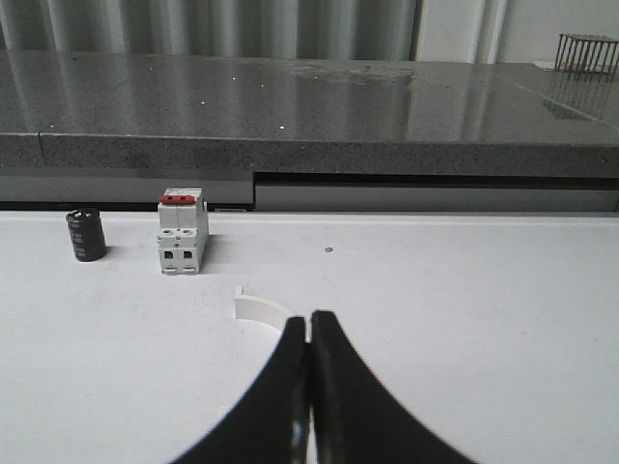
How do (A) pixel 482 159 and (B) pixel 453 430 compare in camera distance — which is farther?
(A) pixel 482 159

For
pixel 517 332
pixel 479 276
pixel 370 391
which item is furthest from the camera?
pixel 479 276

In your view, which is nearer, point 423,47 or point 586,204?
point 586,204

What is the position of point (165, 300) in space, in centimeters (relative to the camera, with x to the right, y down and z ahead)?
(-12.6, 7.1, 42.7)

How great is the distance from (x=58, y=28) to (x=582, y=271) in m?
1.107

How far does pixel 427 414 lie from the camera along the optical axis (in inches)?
12.70

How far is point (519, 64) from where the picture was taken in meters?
1.111

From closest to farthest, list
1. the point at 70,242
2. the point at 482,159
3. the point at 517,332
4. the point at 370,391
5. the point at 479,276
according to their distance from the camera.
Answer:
the point at 370,391 < the point at 517,332 < the point at 479,276 < the point at 70,242 < the point at 482,159

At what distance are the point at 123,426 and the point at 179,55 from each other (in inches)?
36.38

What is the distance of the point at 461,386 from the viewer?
1.134ft

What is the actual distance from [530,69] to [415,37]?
0.265m

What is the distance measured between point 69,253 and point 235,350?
23.3 cm

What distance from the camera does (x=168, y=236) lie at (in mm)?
442

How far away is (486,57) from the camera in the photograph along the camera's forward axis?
1142mm

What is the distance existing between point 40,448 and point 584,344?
1.315 feet

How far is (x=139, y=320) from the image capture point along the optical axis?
0.402 m

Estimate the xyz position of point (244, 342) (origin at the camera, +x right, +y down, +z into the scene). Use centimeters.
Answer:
(-5.0, 9.7, 38.0)

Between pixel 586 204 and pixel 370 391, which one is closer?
pixel 370 391

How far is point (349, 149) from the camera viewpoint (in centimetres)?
54.1

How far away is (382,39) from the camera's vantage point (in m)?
1.119

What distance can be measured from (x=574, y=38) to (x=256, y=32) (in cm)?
70.2

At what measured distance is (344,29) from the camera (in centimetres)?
108.6

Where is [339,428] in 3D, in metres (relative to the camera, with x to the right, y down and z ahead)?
(0.005, 0.031, 0.071)
